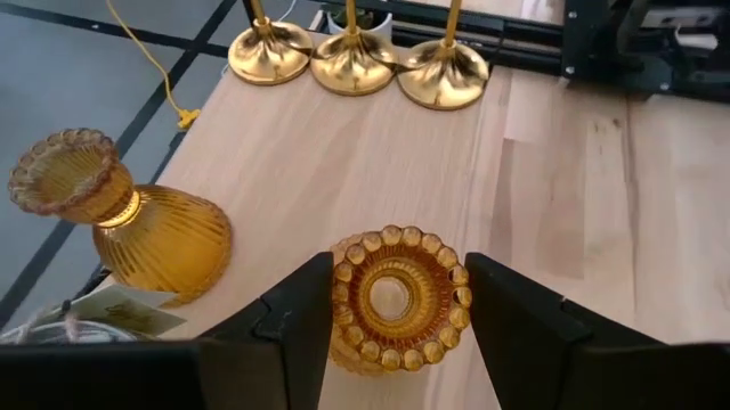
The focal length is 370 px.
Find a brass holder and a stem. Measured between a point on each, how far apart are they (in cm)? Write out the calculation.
Brass holder: at (445, 70), depth ≈ 26.4 cm
Stem: at (452, 33), depth ≈ 24.3 cm
Offset across the image ≈ 1.7 cm
Depth offset = 26.4 - 24.3 = 2.1 cm
Total distance = √(offset across the image² + depth offset²) = √(1.7² + 2.1²) = 2.7 cm
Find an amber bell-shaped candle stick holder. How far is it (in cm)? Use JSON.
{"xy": [161, 228], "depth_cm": 18.5}
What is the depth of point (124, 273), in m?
0.176
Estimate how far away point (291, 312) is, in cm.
6.9
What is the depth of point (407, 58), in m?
0.276
